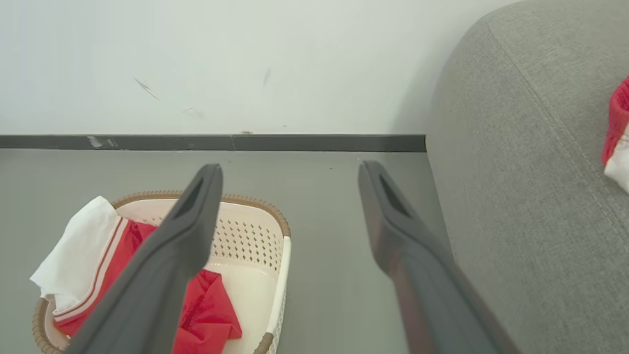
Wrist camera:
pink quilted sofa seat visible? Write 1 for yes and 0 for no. 0
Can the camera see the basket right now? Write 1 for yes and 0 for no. 1
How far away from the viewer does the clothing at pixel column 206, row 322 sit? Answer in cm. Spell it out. Forty-six centimetres.
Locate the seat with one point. column 522, row 225
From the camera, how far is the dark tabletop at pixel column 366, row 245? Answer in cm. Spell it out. Not in the image.
